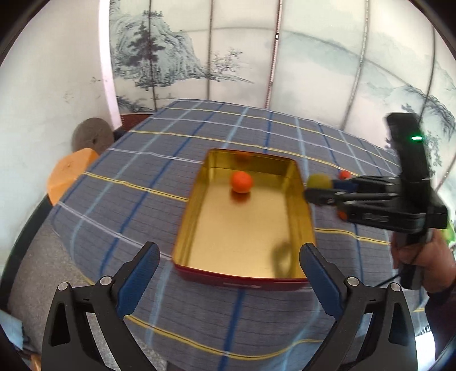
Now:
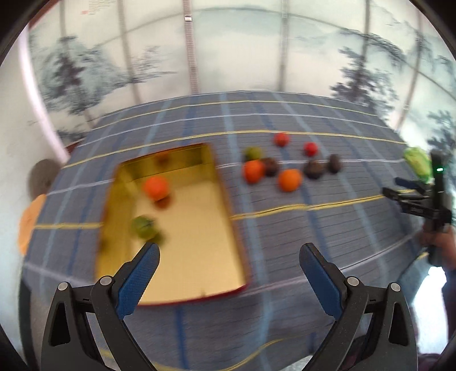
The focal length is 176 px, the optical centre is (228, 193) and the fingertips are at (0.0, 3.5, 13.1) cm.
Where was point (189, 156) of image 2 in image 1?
[273, 165]
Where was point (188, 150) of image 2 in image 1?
[275, 160]
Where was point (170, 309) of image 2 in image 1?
[234, 289]
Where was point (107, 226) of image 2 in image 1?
[190, 200]
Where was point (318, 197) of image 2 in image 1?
[364, 231]
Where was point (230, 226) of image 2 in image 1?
[299, 233]
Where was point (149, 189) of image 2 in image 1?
[236, 181]
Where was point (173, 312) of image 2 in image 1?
[235, 292]
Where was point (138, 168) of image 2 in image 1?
[224, 159]
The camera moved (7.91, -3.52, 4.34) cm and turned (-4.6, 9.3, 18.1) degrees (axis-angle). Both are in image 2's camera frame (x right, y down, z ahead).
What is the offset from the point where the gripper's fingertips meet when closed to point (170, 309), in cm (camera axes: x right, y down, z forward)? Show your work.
Match in image 1: (234, 289)
Lens distortion: too large to triangulate
Depth: about 17.2 cm
Right of the camera: about -7.1 cm
Down from the camera: about 14.2 cm
Offset = (right, down, depth) - fingertips = (-7.1, 14.2, 17.2) - (0.0, 3.5, 13.1) = (-7.1, 10.7, 4.1) cm
Is that point where the fingertips would close? no
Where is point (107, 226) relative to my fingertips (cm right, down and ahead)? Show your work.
Match in image 1: (190, 200)
Lens distortion: too large to triangulate
Depth: about 20.7 cm
Right of the camera: about -17.6 cm
Down from the camera: about 4.8 cm
Offset = (right, down, depth) - fingertips = (-17.6, 4.8, 20.7) - (0.0, 3.5, 13.1) = (-17.6, 1.3, 7.6) cm
Is that point where the fingertips would close? no
